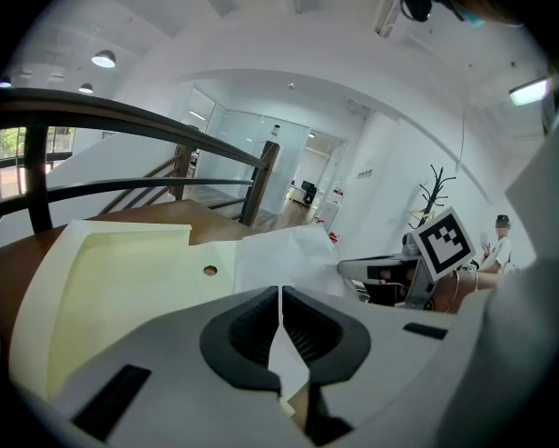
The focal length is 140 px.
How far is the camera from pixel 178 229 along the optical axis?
22.8 centimetres

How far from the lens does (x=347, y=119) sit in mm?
2555

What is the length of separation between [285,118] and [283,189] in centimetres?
178.6

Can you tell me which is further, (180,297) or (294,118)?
(294,118)

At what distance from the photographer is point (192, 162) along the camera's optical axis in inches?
130.65

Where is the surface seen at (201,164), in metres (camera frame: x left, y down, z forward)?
(2.175, -1.652, 3.363)

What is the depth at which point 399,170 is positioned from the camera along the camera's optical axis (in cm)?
104.0

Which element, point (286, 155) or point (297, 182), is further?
point (297, 182)

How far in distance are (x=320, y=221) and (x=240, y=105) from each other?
11.800 ft

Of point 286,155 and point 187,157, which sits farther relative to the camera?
point 286,155

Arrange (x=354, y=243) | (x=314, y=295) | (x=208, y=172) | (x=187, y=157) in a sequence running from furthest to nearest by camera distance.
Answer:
(x=208, y=172) > (x=187, y=157) > (x=354, y=243) > (x=314, y=295)

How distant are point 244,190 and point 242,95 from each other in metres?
2.616

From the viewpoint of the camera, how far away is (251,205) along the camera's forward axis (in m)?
1.523

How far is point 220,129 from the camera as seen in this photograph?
127.46 inches

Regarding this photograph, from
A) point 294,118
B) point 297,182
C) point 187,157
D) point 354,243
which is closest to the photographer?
point 354,243

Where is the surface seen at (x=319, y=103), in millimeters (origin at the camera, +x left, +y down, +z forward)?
(-958, -2855, 2535)

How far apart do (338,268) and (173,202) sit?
22.38 inches

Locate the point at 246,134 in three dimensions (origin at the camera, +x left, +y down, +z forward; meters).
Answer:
(0.870, -2.340, 3.170)

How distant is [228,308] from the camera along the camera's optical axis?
68 mm

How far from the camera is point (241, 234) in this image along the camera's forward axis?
16.28 inches

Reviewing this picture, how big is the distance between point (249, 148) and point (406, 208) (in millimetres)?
3513

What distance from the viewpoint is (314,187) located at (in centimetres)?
424.5

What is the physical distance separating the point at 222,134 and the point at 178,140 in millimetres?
3801
